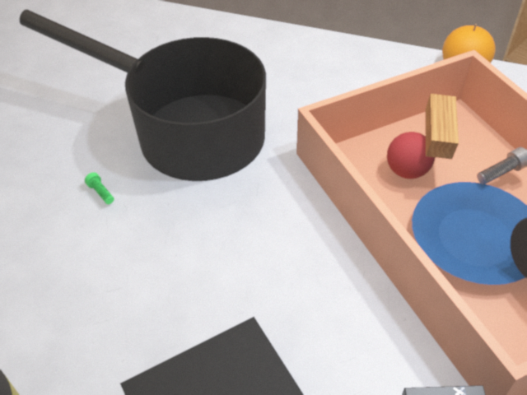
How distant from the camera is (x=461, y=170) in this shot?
75.7 cm

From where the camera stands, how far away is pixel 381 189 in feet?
2.42

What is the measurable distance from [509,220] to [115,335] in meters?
0.45

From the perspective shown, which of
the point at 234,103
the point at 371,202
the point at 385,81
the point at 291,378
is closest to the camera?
the point at 291,378

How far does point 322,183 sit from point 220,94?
21.7 cm

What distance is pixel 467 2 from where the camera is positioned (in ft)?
8.87

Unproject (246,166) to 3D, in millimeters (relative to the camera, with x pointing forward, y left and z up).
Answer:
(771, 21, 39)

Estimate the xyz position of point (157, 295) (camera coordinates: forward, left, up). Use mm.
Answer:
(647, 112, -103)

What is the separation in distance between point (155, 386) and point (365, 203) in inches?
11.04

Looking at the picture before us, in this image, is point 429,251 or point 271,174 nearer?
point 429,251

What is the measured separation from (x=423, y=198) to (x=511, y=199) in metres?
0.10

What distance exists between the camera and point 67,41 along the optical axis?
77.6 cm

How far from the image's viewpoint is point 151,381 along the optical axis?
53.6 centimetres

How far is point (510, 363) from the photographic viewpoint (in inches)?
20.08

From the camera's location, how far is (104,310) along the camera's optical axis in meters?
0.64

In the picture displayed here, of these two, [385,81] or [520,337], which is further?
[385,81]

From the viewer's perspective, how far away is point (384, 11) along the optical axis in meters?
2.66
